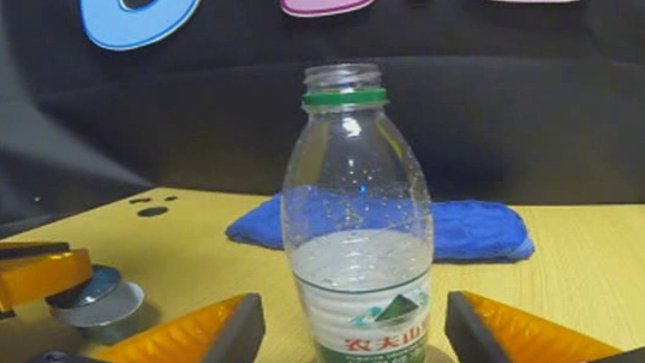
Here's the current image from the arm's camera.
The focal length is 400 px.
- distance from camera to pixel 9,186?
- 26 in
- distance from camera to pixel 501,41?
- 19 in
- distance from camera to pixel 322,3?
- 21 in
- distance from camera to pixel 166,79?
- 26 in
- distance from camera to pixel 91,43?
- 24 in
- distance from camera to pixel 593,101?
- 18 in
